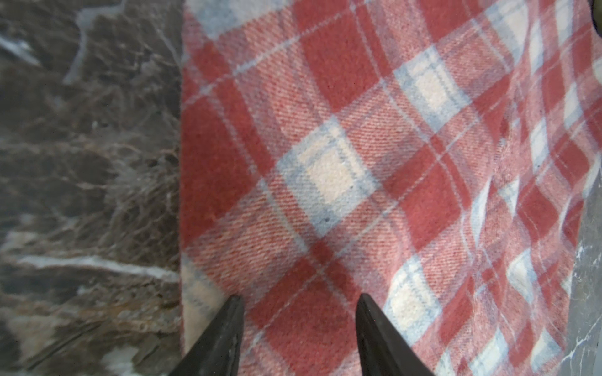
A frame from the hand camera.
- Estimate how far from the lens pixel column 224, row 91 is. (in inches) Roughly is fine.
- 3 inches
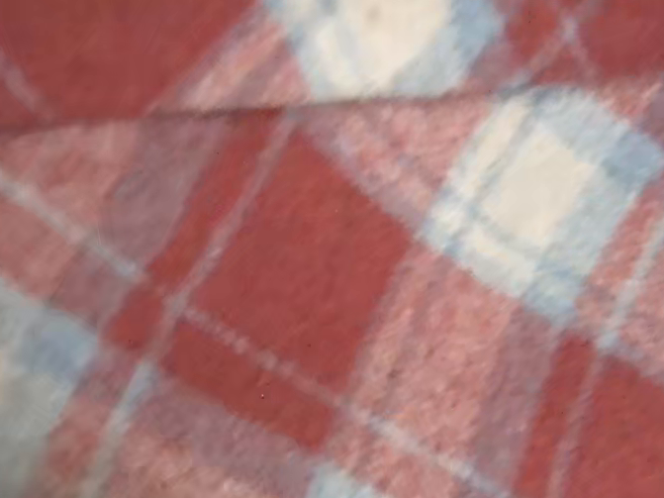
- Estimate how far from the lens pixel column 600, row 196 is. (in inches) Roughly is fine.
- 6 inches
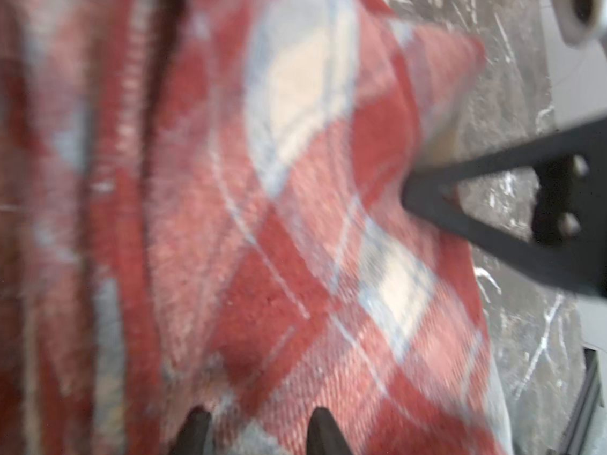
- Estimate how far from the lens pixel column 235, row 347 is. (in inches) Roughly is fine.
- 4 inches
